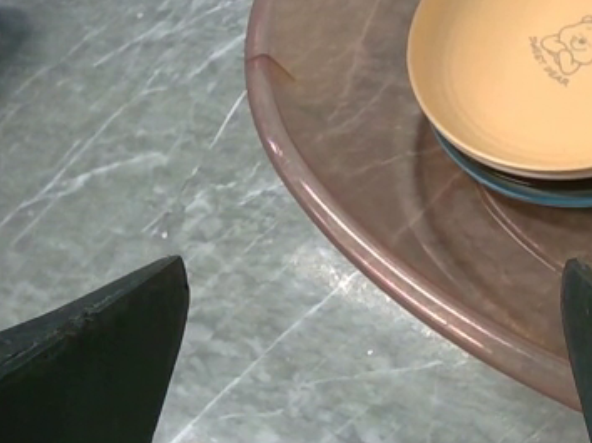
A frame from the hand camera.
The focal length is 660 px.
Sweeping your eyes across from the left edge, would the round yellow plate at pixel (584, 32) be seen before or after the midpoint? after
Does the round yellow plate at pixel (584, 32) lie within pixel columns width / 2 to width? yes
